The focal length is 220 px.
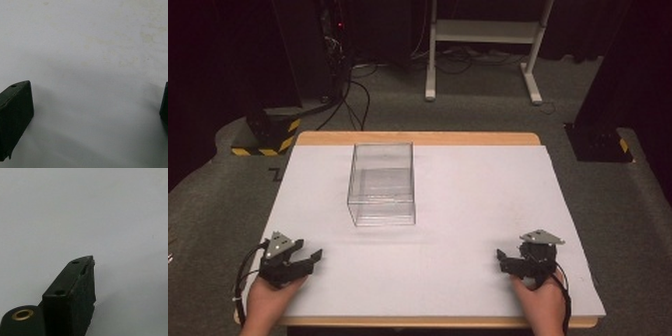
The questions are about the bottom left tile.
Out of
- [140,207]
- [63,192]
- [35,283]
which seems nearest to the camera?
[35,283]

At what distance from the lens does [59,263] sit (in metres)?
0.135

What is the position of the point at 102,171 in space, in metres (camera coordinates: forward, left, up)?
(0.178, -0.015, 0.063)

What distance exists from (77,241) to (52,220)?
0.087ft

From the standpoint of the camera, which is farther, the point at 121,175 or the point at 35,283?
the point at 121,175

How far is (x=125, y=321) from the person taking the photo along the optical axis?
108mm

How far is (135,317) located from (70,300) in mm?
51

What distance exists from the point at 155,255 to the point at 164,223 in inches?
1.03

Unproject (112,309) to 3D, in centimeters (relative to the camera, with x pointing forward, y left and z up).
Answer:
(11.3, -1.5, -2.9)

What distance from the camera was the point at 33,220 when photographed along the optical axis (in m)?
0.158

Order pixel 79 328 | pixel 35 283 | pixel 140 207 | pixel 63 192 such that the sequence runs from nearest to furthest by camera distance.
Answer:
pixel 79 328
pixel 35 283
pixel 140 207
pixel 63 192

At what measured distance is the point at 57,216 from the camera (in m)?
0.158

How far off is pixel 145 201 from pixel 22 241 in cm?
8.5

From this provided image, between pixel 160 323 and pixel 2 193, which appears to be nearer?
pixel 160 323

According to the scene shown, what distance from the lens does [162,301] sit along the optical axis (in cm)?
11.0

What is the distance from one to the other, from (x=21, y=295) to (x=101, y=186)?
95 mm

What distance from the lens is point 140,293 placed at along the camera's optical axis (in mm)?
115

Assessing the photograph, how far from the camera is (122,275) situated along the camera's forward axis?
0.123 m

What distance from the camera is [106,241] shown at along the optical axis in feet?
0.454

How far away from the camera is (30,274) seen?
0.439ft

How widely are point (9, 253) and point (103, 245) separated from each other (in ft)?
0.184

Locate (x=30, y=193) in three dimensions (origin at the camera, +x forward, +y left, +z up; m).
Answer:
(0.175, 0.037, 0.042)

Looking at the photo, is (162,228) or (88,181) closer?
(162,228)
